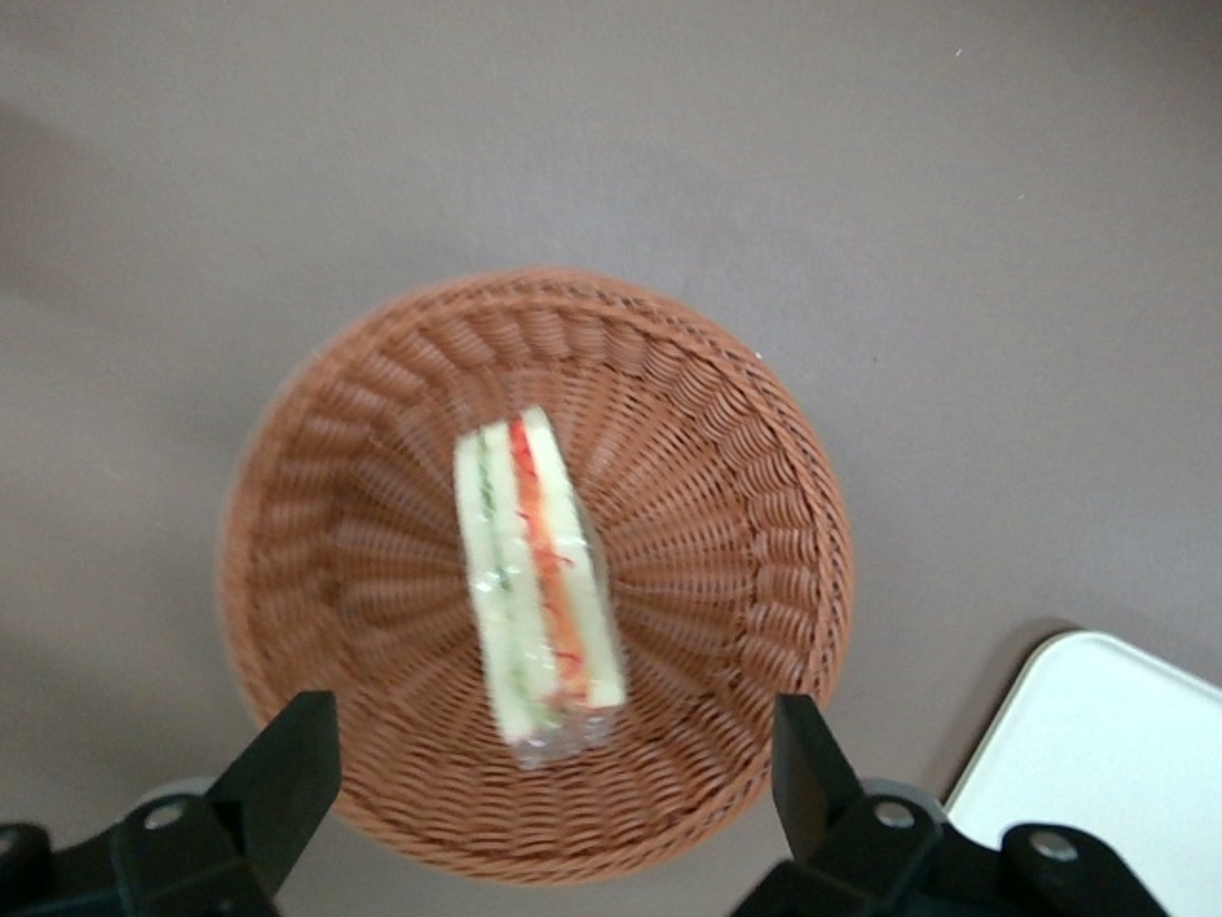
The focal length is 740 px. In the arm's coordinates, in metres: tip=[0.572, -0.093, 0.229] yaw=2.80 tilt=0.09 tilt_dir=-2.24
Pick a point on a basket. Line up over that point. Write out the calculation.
Basket: at (692, 554)
Going straight down, the gripper lands at: (574, 571)
Error right in the picture ≈ 0.059 m
Error up in the picture ≈ -0.011 m (measured in the arm's xy plane; from this camera angle, the point appears above the landing spot)
Picture right, in the arm's axes = (cos(yaw), sin(yaw)) = (cos(2.80), sin(2.80)) = (-0.942, 0.335)
Picture up, in the arm's axes = (-sin(yaw), cos(yaw)) = (-0.335, -0.942)
Move = error right × picture right + error up × picture up = 0.059 × (-0.942, 0.335) + (-0.011) × (-0.335, -0.942) = (-0.052, 0.030) m
Goal = tip + move = (0.572, -0.093) + (-0.052, 0.030) = (0.520, -0.063) m
Distance to move = √((-0.052)² + 0.030²) = 0.060 m
Lined up to begin with (within 0.02 m)? 0.060 ≥ 0.02, so no
